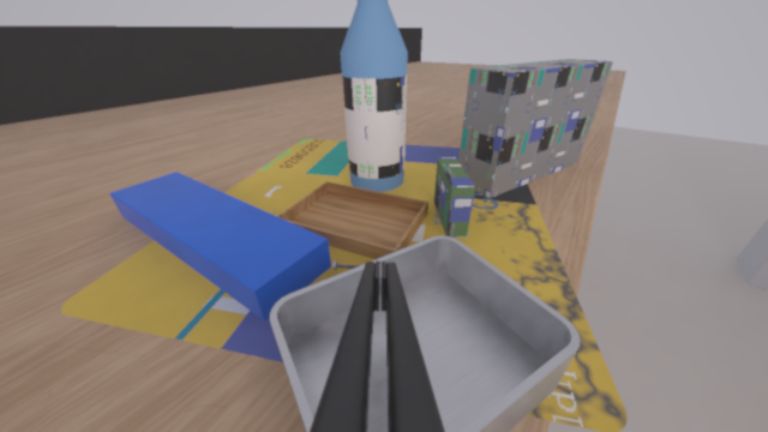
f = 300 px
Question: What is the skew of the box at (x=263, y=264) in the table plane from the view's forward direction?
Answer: ~55°

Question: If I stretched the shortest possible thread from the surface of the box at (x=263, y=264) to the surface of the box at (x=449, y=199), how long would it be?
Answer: ~94 millimetres

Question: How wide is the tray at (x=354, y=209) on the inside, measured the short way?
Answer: ~72 millimetres

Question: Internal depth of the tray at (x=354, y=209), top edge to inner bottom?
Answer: ~11 millimetres

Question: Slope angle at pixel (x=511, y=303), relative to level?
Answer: ~90°

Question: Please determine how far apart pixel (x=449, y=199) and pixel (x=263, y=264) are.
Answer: ~137 millimetres

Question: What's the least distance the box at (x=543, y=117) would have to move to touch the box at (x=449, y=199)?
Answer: ~36 millimetres

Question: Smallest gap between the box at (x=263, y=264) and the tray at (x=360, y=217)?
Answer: ~8 millimetres

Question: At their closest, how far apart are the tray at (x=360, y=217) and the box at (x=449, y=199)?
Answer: ~9 millimetres

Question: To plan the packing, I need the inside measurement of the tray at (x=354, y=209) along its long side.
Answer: ~103 millimetres

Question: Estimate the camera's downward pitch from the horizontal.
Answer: ~32°

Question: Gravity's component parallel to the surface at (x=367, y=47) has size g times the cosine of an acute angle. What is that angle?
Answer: ~25°

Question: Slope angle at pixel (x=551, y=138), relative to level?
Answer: ~90°

